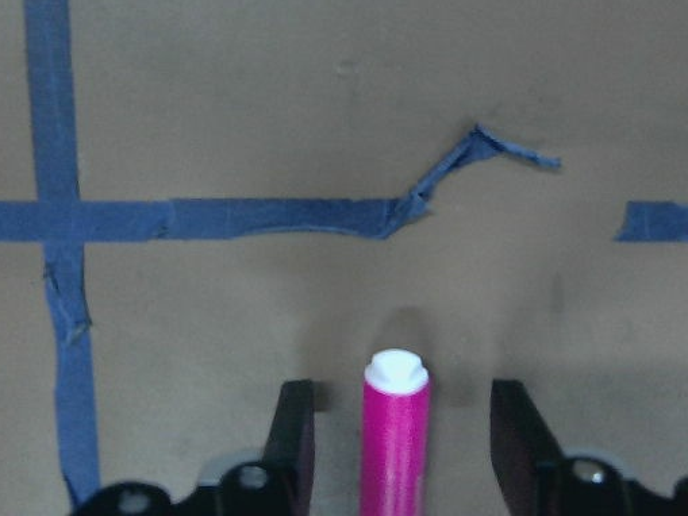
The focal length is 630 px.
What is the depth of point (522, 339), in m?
0.157
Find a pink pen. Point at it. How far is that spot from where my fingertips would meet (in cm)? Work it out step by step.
Where the fingertips would meet: pixel (403, 422), depth ≈ 16.0 cm
Pink pen: pixel (396, 397), depth ≈ 14.6 cm
Forward = object depth - fingertip depth = 14.6 - 16.0 = -1.4 cm
Right of the fingertips ≈ -0.2 cm
Down from the fingertips ≈ -1.1 cm
Total distance = √(forward² + right² + down²) = √((-1.4)² + (-0.2)² + (-1.1)²) = 1.8 cm
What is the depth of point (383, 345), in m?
0.156
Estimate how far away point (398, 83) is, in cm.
14.6
